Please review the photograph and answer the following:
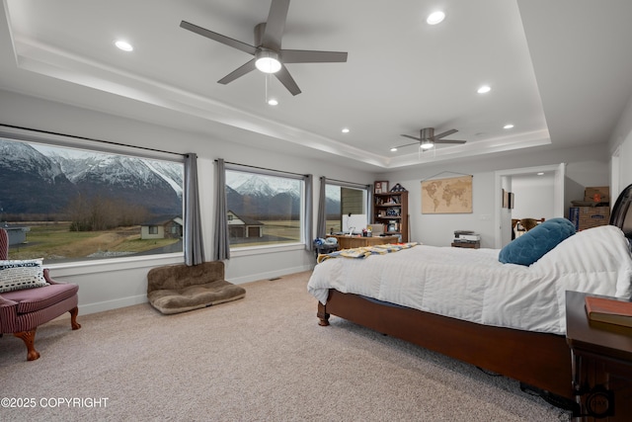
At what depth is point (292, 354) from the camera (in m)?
2.20

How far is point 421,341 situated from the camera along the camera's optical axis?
211cm

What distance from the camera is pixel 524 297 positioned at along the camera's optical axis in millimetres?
1627

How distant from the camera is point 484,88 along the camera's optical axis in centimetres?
297

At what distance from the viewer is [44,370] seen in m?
1.98

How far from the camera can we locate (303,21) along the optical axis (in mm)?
1994

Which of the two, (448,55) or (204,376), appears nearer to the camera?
(204,376)

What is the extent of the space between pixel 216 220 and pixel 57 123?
211 centimetres

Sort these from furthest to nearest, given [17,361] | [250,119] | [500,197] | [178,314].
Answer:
1. [500,197]
2. [250,119]
3. [178,314]
4. [17,361]

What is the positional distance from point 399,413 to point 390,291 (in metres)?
0.89

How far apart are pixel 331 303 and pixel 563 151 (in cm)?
495

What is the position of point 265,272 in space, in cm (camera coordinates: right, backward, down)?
(-93, -485, 111)

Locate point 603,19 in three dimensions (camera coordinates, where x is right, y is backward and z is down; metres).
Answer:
(1.73, -1.61, -1.15)

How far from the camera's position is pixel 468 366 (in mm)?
2035

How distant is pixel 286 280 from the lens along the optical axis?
15.5 feet

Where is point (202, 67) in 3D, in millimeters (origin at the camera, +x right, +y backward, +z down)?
(-1127, -2656, -1427)

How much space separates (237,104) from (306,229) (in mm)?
2824

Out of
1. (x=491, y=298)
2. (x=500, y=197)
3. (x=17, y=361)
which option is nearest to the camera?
(x=491, y=298)

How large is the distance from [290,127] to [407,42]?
8.01ft

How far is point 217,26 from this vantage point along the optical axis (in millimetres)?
2090

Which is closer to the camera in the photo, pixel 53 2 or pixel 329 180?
pixel 53 2

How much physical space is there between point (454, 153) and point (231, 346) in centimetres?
526

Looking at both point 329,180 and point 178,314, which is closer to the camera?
point 178,314
